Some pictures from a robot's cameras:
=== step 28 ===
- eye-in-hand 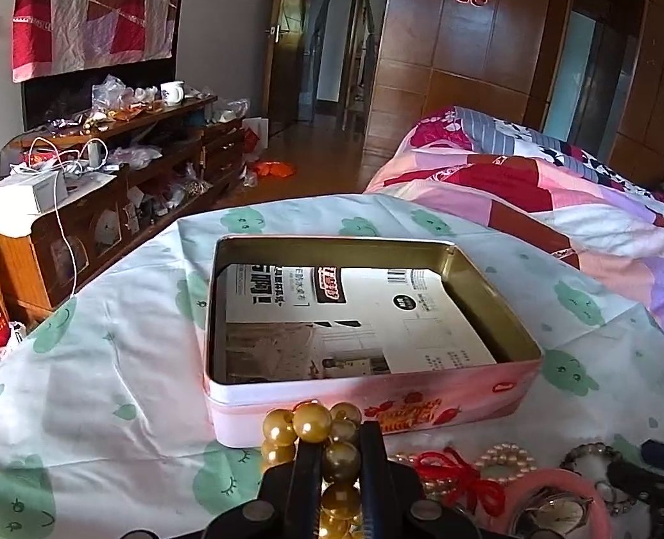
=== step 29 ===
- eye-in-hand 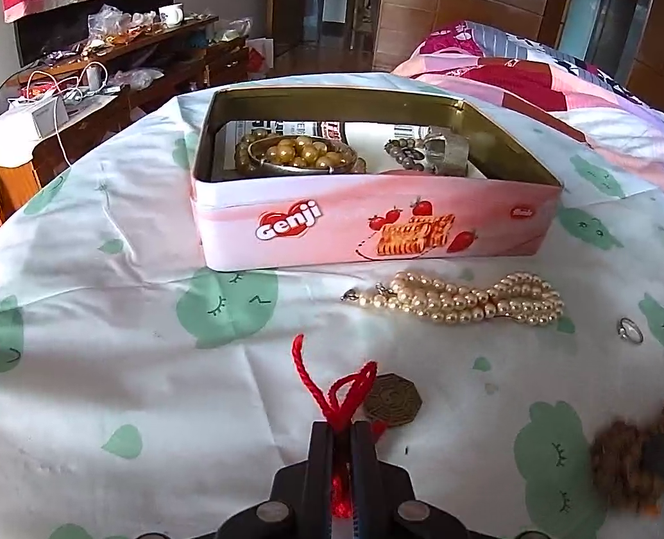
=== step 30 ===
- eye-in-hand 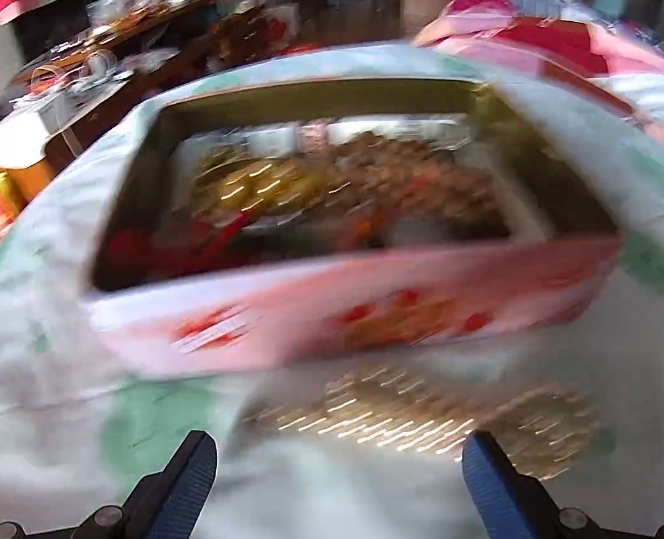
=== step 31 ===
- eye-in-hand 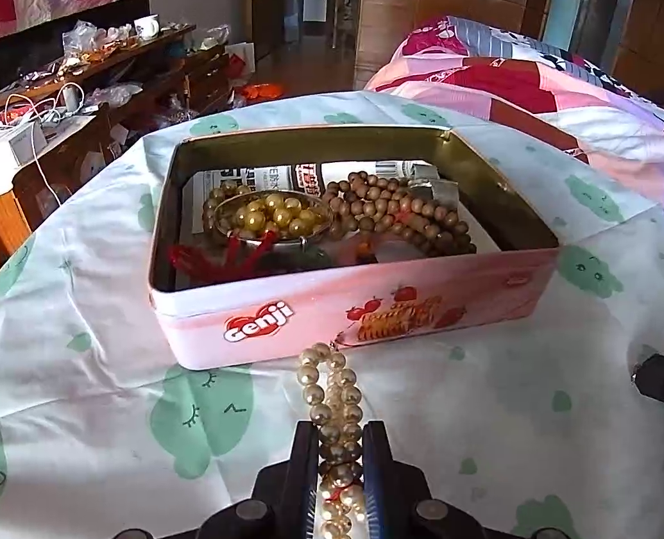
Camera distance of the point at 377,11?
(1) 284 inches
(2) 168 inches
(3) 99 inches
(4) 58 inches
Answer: (3) 99 inches
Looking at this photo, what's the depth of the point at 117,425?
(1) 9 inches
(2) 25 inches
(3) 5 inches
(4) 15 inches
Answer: (3) 5 inches
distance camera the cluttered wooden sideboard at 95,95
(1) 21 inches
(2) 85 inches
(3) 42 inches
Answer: (3) 42 inches
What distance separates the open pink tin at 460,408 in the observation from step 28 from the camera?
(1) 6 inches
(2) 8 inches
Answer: (2) 8 inches
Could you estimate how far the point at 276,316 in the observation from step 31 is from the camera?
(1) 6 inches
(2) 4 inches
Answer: (1) 6 inches
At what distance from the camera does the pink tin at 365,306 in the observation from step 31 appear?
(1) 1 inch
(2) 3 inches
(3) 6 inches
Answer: (3) 6 inches
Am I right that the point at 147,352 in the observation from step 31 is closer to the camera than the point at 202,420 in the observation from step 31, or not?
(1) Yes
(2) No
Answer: (2) No
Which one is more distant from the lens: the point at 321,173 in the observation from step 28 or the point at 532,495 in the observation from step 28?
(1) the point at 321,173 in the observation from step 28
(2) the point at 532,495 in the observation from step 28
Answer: (1) the point at 321,173 in the observation from step 28
